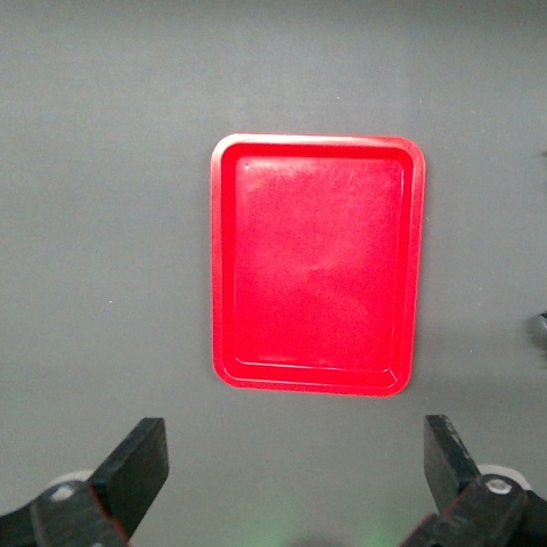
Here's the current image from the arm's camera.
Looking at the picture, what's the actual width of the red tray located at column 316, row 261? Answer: 0.267 meters.
